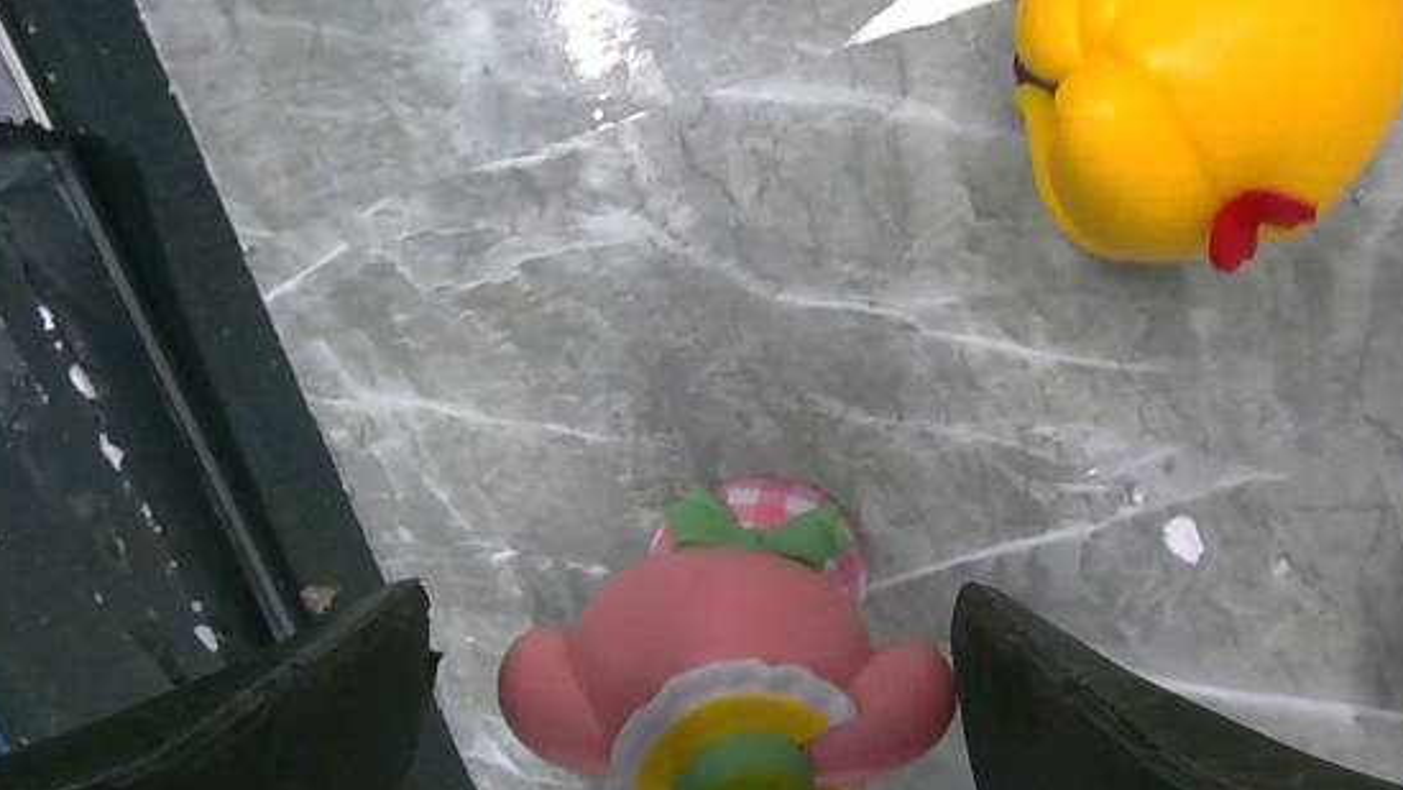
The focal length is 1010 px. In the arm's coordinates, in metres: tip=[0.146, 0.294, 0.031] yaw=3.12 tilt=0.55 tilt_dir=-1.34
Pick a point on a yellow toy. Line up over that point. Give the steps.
Yellow toy: pixel (1204, 67)
Spot straight below the gripper: (688, 607)
Offset right in the picture: about 0.052 m
Offset up in the picture: about 0.072 m
Picture right, in the arm's axes = (cos(yaw), sin(yaw)) = (cos(3.12), sin(3.12)) = (-1.000, 0.022)
Picture up, in the arm's axes = (-sin(yaw), cos(yaw)) = (-0.022, -1.000)
Move = offset right * picture right + offset up * picture up = 0.052 * (-1.000, 0.022) + 0.072 * (-0.022, -1.000) = (-0.054, -0.071) m
New position = tip + move = (0.146, 0.294) + (-0.054, -0.071) = (0.092, 0.223) m
Distance to move = sqrt((-0.054)^2 + (-0.071)^2) = 0.089 m
Already lined up (within 0.02 m)? 0.089 >= 0.02, so no
